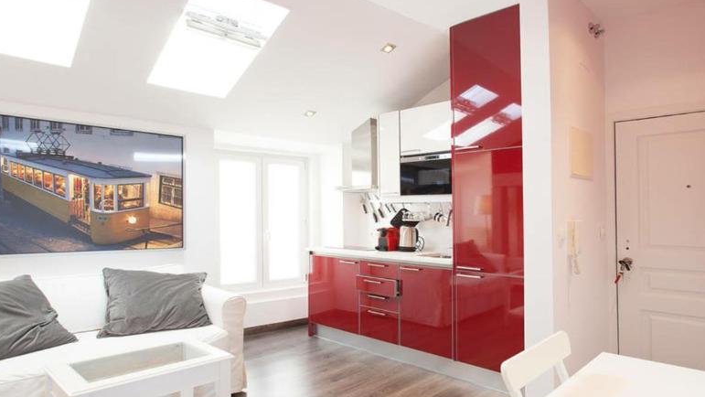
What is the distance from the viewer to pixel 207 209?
4171 mm

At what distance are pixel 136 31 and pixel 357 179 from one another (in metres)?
2.25

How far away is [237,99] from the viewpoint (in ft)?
12.5

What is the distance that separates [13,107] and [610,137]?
4.21 meters

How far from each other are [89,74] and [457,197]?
271 cm

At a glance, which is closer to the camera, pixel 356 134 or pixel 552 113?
pixel 552 113

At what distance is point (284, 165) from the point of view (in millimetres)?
5118

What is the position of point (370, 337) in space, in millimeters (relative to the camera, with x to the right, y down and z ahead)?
(167, 1230, 3800)

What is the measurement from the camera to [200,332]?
2860 mm

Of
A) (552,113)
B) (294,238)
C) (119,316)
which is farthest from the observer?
(294,238)

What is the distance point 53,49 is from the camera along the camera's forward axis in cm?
305

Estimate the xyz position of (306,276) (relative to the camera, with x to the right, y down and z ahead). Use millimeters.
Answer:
(-504, 882, 4905)

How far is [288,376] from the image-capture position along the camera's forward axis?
10.7ft

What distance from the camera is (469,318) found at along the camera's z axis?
2.99 metres

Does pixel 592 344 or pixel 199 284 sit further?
pixel 199 284

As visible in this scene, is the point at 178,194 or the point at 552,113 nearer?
the point at 552,113

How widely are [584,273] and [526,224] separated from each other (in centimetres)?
60

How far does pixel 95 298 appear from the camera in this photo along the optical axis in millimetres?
3126

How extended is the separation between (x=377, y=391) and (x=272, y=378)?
0.81 metres

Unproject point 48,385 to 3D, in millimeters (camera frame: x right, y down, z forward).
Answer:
(-1341, 832, 1980)

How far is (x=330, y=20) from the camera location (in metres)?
3.09

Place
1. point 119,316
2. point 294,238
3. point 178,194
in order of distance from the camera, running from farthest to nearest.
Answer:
point 294,238, point 178,194, point 119,316

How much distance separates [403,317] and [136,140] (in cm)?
266
